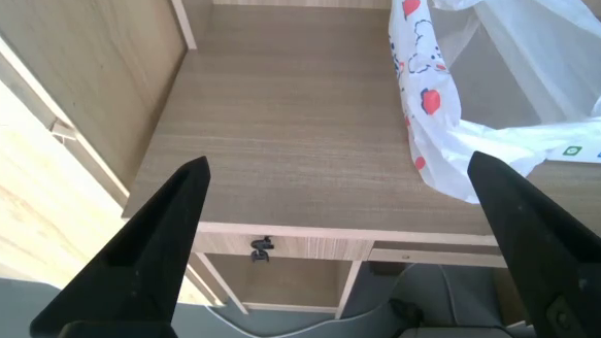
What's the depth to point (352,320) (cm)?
The distance from the camera to point (352,320) is 98.5 centimeters.
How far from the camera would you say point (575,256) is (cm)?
In this image, the depth of point (575,256) is roughly 8.1 centimeters.
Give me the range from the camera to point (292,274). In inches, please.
From the viewpoint of this photo, point (292,274) is 37.8 inches away.
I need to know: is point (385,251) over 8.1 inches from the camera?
yes
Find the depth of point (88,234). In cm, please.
Point (88,234) is at a depth of 58.2 centimeters.
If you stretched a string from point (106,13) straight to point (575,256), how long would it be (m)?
Point (106,13) and point (575,256) sit about 0.475 meters from each other.
